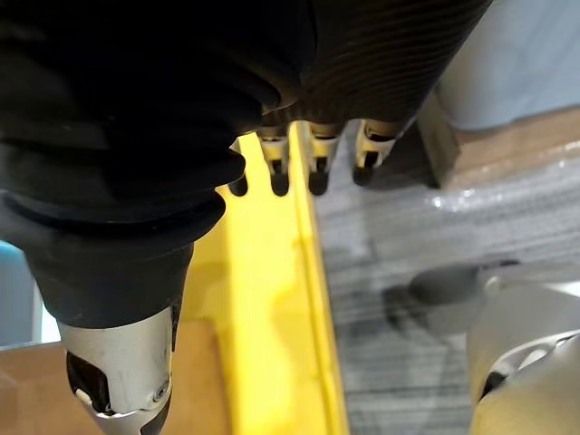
(1) At what distance from the camera does point <390, 221> appear?
A: 46.2 inches
B: 22.6 inches
Solution: B
(2) Say the depth of point <236, 405>.
A: 7.8 inches
B: 16.8 inches
Solution: B
(3) Report the depth value at point <415, 40>.
A: 4.6 inches
B: 2.6 inches
Solution: B
